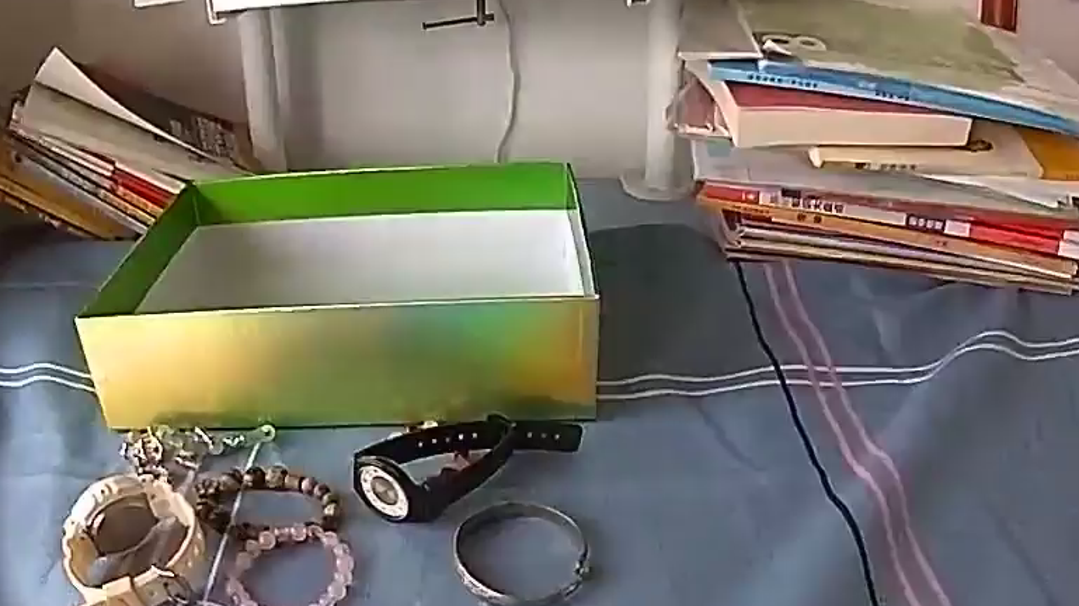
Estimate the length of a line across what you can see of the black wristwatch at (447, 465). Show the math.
Physical size ≈ 11.1 cm
Endpoints: (359, 496), (571, 423)
Size in the image = √((571 - 359)² + (496 - 423)²) = 224 px
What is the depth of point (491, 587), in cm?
35.7
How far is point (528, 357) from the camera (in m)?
0.432
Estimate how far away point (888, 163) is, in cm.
52.6
